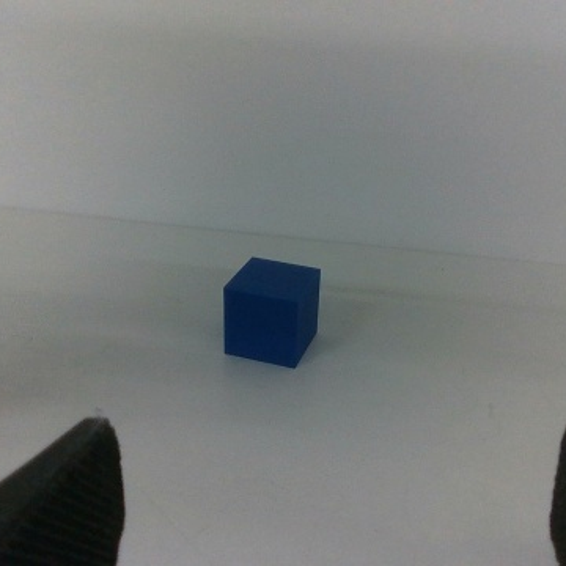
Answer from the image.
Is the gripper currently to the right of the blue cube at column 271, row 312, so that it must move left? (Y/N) Y.
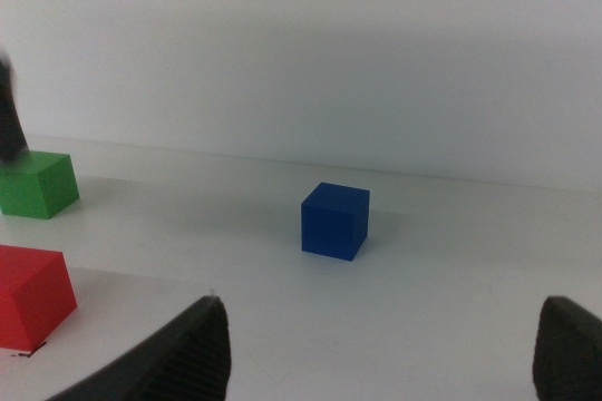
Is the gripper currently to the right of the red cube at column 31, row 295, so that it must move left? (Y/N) Y.
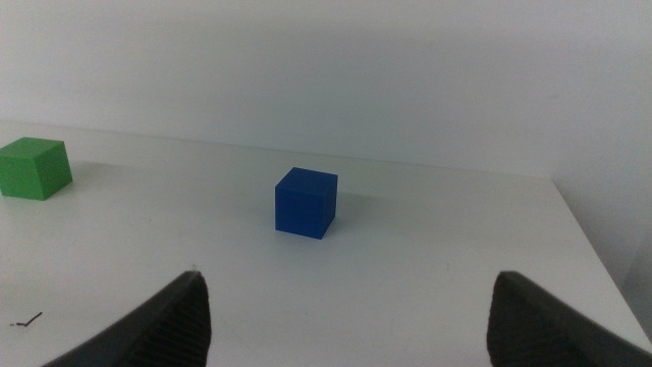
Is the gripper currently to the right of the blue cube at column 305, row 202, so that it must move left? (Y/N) Y.
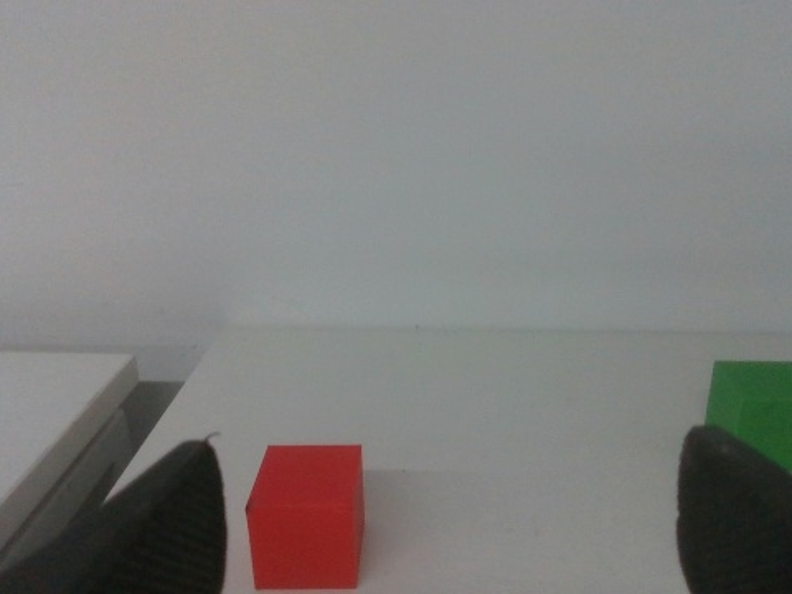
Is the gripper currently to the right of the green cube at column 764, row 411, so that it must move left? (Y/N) N.
